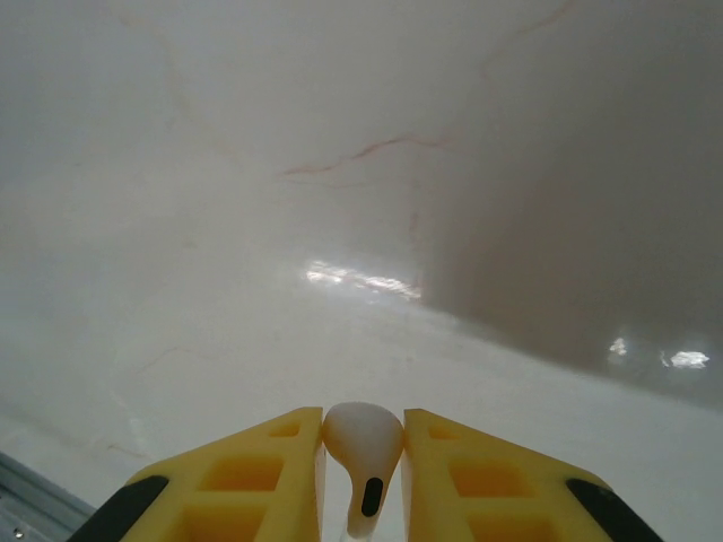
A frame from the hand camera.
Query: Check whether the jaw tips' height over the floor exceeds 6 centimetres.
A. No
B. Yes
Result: A.
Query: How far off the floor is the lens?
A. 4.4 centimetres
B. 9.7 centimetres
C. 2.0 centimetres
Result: B.
